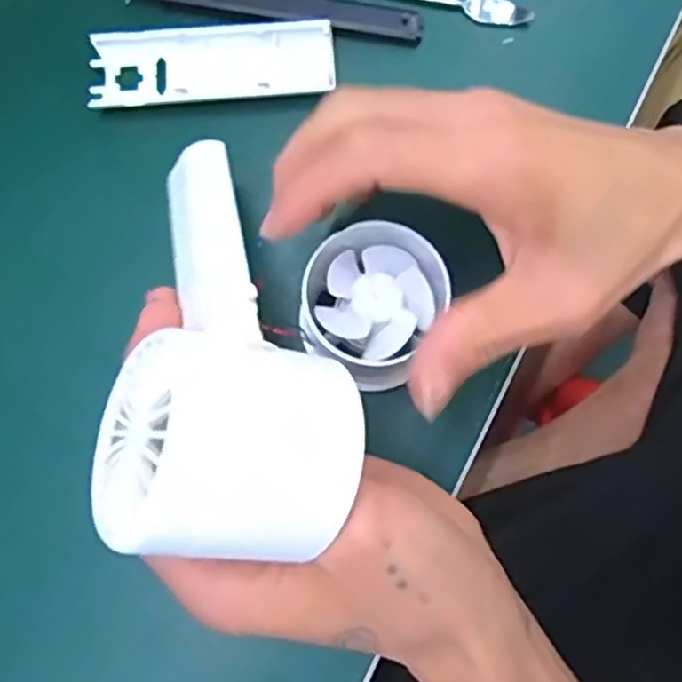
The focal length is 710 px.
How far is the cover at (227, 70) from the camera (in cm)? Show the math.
Opposite edges: (90, 66), (333, 50)
Actual size ≈ 10.6 cm
Apparent size = √((333 - 90)² + (66 - 50)²) = 244 px
Distance from the camera = focal length · actual size / apparent size = 710 · 10.6 / 244 = 30.8 cm
